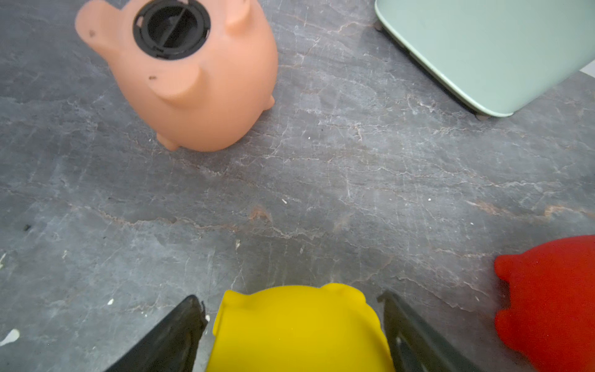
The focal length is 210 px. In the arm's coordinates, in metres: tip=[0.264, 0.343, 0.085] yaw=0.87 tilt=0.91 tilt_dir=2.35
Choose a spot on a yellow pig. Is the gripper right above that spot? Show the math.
Yellow pig: pixel (299, 331)
Where the gripper would land: (280, 298)
Gap right in the picture ≈ 0.001 m
Gap up in the picture ≈ -0.009 m
Picture right, in the arm's axes = (cos(yaw), sin(yaw)) = (cos(0.87), sin(0.87)) = (0.645, 0.764)
Picture up, in the arm's axes = (-sin(yaw), cos(yaw)) = (-0.764, 0.645)
Move = gap right × picture right + gap up × picture up = 0.001 × (0.645, 0.764) + (-0.009) × (-0.764, 0.645) = (0.008, -0.005) m
New position = tip + move = (0.264, 0.343) + (0.008, -0.005) = (0.272, 0.338) m
Distance to move = √(0.008² + (-0.005)²) = 0.009 m
Lined up (within 0.02 m)? 0.009 < 0.02, so yes
